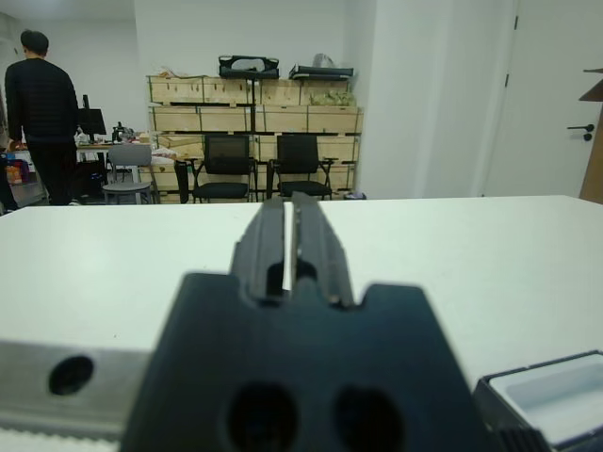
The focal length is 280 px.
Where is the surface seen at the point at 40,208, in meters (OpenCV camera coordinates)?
(-0.542, -0.042, 0.603)

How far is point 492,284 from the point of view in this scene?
0.329m

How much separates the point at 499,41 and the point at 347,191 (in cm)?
187.5

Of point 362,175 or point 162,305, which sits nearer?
point 162,305

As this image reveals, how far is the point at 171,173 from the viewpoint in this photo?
2450mm

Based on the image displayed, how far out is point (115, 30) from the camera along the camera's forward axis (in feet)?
10.180

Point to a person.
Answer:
(41, 113)

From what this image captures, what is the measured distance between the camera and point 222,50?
279.7 centimetres

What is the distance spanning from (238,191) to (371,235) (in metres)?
1.974

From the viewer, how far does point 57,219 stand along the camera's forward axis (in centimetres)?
53.4

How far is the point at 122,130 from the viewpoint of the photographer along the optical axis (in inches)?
108.83

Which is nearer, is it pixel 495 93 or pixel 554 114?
pixel 554 114

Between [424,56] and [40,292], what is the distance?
9.895 ft

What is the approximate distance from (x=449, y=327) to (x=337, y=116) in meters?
2.666

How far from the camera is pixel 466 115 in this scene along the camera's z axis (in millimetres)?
2588

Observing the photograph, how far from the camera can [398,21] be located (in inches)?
91.23

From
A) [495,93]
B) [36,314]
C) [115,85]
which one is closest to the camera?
[36,314]

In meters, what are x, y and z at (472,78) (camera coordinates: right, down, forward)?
(1.678, -1.356, 2.496)
